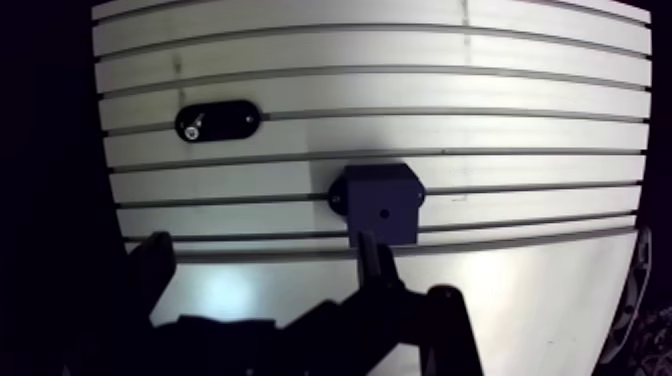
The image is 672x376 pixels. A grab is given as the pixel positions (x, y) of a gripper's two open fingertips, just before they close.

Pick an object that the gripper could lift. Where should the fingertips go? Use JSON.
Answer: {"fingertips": [[215, 93], [220, 149]]}

